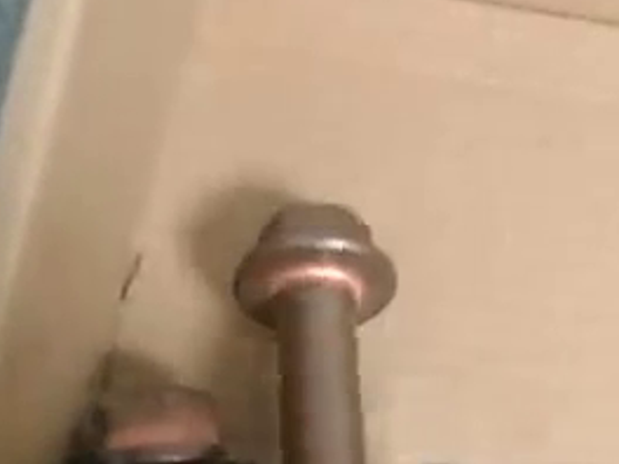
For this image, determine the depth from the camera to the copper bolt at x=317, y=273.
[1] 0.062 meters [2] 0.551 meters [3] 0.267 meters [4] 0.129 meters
4
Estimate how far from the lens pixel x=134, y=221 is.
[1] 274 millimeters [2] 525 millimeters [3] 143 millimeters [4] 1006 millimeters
3
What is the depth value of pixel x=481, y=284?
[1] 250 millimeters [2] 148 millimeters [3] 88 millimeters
2
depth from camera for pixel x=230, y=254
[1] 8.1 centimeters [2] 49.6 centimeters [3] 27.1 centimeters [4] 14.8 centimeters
4
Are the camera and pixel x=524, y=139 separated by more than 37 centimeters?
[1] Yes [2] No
2
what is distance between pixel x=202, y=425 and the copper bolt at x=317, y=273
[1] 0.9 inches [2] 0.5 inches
1
